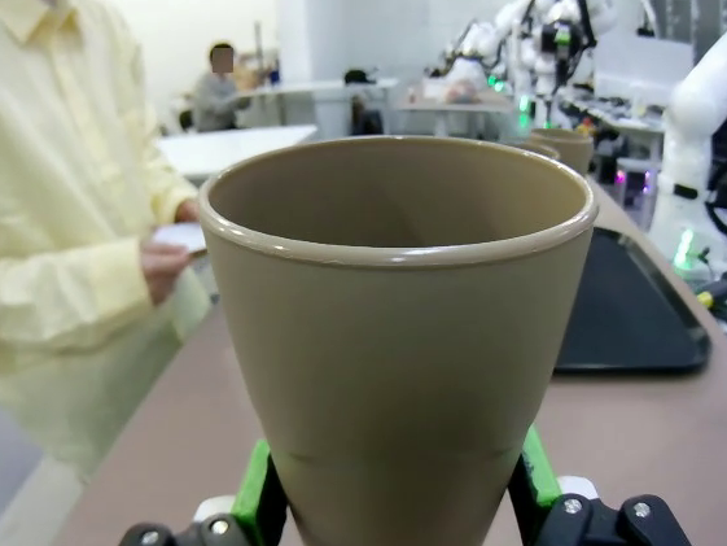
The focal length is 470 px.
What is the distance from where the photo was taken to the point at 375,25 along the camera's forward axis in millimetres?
4613

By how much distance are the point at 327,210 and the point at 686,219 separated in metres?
0.957

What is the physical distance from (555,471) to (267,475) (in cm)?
26.5

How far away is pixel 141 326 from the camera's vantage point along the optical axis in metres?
0.572

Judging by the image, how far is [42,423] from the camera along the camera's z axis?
20.00 inches

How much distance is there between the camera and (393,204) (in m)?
0.126

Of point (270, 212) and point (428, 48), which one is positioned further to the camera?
point (428, 48)

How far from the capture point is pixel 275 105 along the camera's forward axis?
3.763 metres

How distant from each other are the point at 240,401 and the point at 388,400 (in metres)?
0.338

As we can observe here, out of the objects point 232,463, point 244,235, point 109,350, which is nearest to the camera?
point 244,235

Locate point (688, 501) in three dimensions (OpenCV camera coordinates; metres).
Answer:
(0.234, 0.159, 0.254)

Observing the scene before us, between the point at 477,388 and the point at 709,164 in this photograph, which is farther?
the point at 709,164

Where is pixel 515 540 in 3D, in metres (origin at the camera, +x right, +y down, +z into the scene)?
(0.096, 0.165, 0.253)

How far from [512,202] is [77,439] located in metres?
0.645

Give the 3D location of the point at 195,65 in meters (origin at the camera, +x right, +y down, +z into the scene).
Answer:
(-1.690, -2.116, 4.302)

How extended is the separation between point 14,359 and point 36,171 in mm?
219

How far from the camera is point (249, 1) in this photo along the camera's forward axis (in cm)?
389.7

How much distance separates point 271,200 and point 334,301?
0.177 feet

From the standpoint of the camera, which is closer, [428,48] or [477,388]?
[477,388]

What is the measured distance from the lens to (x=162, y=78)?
14.484 ft

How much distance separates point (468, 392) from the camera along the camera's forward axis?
2.91 inches

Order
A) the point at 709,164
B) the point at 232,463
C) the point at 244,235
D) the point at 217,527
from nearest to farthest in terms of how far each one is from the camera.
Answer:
1. the point at 244,235
2. the point at 217,527
3. the point at 232,463
4. the point at 709,164

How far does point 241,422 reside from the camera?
359 mm
